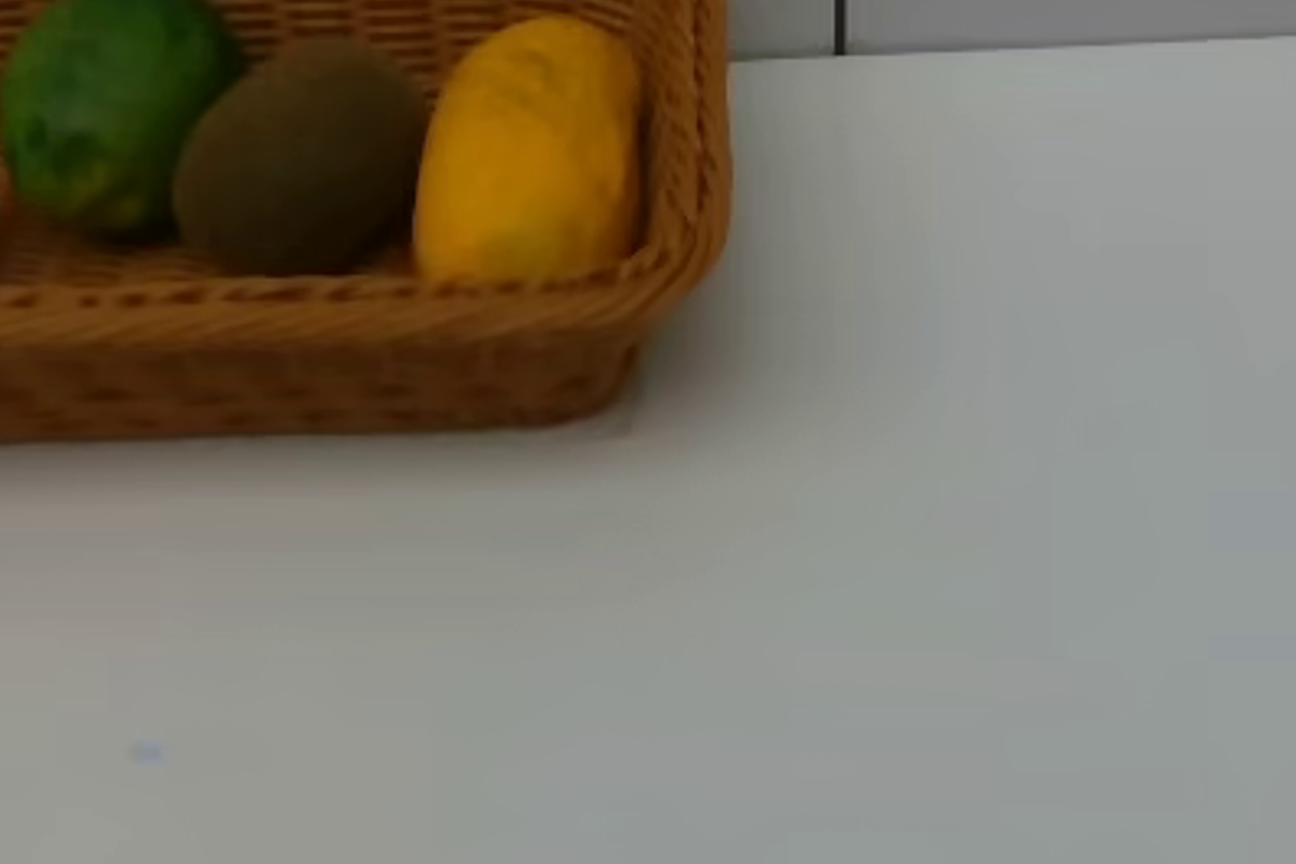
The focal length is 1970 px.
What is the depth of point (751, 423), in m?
0.537
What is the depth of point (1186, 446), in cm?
52.7
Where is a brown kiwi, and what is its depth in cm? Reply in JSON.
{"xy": [302, 152], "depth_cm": 53.3}
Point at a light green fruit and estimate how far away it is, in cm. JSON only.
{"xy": [112, 93], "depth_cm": 54.5}
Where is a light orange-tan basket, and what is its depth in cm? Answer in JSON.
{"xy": [204, 364], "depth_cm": 49.8}
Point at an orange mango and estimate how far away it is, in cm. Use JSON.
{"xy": [531, 145], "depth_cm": 51.7}
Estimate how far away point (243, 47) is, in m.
0.615
